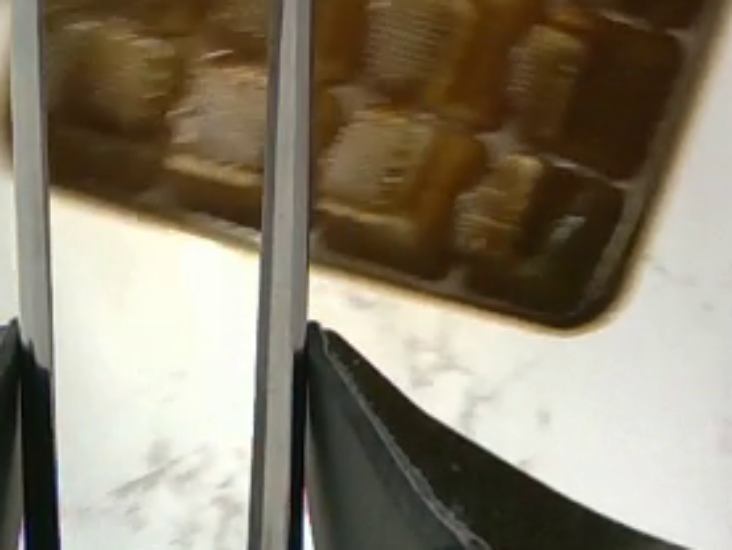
1. the depth at point 638,390 (meters)? Format: JSON
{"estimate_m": 0.380}
2. the depth at point 627,376 (meters)? Format: JSON
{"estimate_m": 0.378}
3. the depth at point 93,456 (meters)? Format: JSON
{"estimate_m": 0.330}
4. the depth at point 498,175 (meters)? Format: JSON
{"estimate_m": 0.299}
5. the depth at point 416,337 (meters)? Format: JSON
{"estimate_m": 0.352}
6. the depth at point 550,3 (meters)? Format: JSON
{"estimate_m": 0.290}
7. Tell me the distance from the camera to point 1,374. [meters] Format: JSON
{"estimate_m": 0.120}
8. How far apart, point to point, are point 627,376 and point 1,374 (meters)? Format: JSON
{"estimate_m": 0.290}
